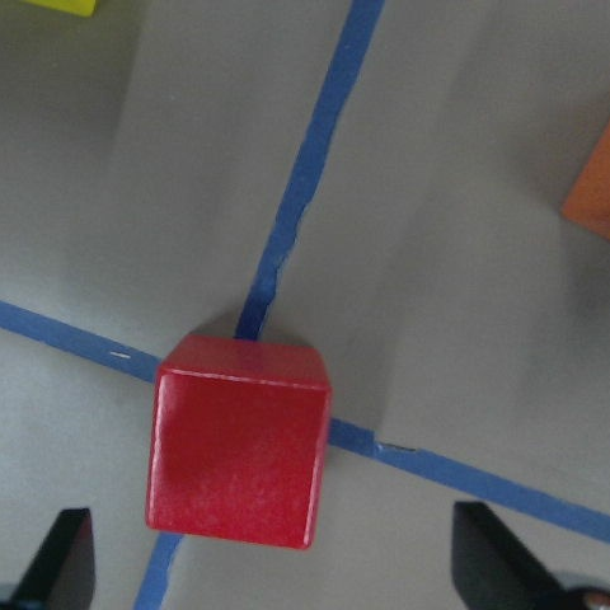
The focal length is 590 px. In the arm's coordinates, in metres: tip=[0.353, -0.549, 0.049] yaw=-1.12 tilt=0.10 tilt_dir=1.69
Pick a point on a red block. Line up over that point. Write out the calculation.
Red block: at (240, 425)
Where the gripper would land: (268, 510)
Offset right in the picture ≈ -0.007 m
Offset up in the picture ≈ 0.024 m
Picture right, in the arm's axes = (cos(yaw), sin(yaw)) = (cos(-1.12), sin(-1.12)) = (0.436, -0.900)
Picture up, in the arm's axes = (-sin(yaw), cos(yaw)) = (0.900, 0.436)
Move = offset right × picture right + offset up × picture up = -0.007 × (0.436, -0.900) + 0.024 × (0.900, 0.436) = (0.019, 0.017) m
Target = tip + move = (0.353, -0.549) + (0.019, 0.017) = (0.372, -0.532) m
Length of the move = √(0.019² + 0.017²) = 0.025 m
Lined up already (within 0.02 m)? 0.025 ≥ 0.02, so no
